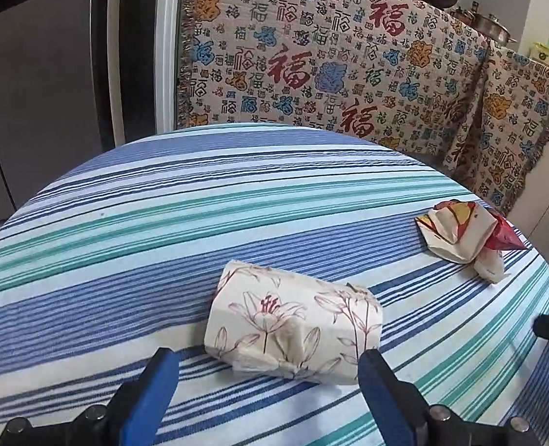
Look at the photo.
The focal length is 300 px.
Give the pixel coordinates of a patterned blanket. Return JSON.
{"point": [321, 60]}
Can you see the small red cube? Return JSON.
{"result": false}
